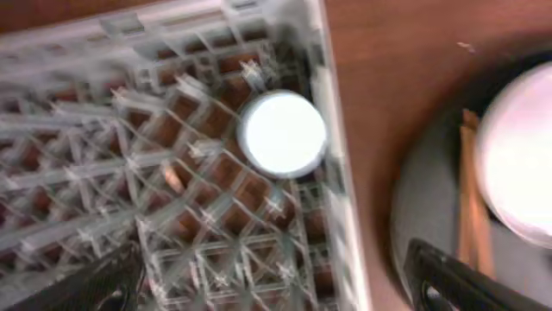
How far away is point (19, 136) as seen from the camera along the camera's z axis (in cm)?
30.7

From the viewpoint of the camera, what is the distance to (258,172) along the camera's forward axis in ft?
0.984

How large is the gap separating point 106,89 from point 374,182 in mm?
310

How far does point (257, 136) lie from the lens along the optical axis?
0.202 meters

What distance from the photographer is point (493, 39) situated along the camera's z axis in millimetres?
291

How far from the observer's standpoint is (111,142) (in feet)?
1.006

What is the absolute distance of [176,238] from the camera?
1.025 ft

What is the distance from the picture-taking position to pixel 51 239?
25.7 centimetres

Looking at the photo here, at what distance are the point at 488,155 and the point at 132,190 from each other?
0.383 meters

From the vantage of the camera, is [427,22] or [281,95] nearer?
[281,95]

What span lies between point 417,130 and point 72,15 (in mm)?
402

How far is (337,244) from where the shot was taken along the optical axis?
0.255 metres

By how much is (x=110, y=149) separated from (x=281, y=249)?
216mm

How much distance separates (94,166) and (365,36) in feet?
1.071

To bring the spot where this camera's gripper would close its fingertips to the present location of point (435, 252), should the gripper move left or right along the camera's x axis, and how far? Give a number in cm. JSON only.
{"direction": "right", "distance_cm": 4.7}

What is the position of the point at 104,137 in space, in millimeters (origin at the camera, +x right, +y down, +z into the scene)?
(-188, -20, 304)

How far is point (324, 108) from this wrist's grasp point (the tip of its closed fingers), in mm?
135

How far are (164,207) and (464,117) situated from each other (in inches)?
13.12

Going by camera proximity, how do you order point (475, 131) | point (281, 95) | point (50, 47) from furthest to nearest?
1. point (475, 131)
2. point (50, 47)
3. point (281, 95)

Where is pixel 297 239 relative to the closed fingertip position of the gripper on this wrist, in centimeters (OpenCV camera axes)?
(2.3, 5.5, 20.3)

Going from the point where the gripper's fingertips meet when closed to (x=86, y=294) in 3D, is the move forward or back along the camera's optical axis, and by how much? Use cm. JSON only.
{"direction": "back", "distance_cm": 2.8}

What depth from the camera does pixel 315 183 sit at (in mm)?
292

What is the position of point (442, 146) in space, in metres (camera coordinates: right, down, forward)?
(0.176, -0.011, 0.296)

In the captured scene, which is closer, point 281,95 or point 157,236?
point 281,95

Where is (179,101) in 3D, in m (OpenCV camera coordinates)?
(-0.105, -0.060, 0.304)

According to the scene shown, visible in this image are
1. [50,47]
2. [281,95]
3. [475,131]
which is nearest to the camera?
[281,95]
